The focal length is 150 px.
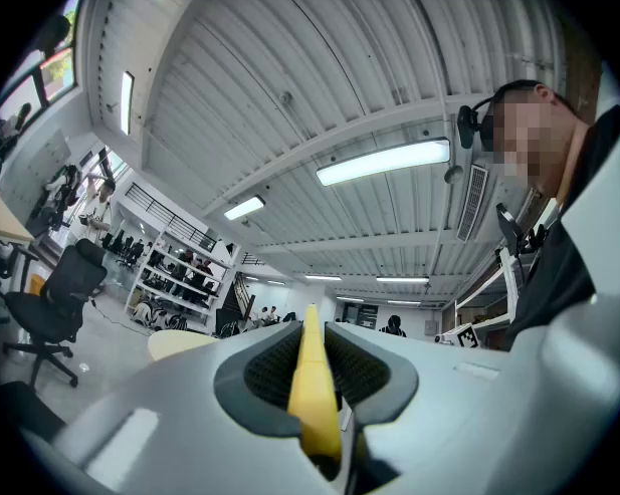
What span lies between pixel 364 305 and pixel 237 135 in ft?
21.72

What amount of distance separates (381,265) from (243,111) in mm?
4039

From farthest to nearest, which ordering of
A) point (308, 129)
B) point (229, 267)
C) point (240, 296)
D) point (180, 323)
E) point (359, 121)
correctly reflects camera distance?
1. point (240, 296)
2. point (229, 267)
3. point (180, 323)
4. point (308, 129)
5. point (359, 121)

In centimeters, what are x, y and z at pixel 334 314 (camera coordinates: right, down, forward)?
(100.2, 281.6, 600.2)

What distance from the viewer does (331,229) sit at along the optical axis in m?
2.92

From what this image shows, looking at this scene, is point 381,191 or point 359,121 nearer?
point 359,121

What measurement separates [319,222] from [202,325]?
382.7 cm

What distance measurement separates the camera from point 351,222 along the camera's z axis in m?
2.55

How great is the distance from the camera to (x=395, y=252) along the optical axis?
3.00 m

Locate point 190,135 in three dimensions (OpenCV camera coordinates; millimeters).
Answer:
(-1774, -1670, 1600)

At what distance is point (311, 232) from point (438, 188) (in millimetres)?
2386

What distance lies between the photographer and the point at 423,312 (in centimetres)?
492.8

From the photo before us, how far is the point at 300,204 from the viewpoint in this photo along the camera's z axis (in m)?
2.51

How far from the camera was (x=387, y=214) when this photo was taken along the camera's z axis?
2150mm

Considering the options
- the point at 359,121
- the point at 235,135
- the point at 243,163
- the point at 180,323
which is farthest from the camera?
the point at 180,323

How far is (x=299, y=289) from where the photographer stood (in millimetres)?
6374

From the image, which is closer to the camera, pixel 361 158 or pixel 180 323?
pixel 361 158

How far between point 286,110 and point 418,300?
6.52 m

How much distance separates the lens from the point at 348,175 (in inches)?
54.04

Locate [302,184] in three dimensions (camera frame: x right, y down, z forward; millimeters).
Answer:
(-102, -916, 2103)

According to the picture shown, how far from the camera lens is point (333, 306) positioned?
19.999 ft

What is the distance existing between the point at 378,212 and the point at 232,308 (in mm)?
7037

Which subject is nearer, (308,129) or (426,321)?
(308,129)
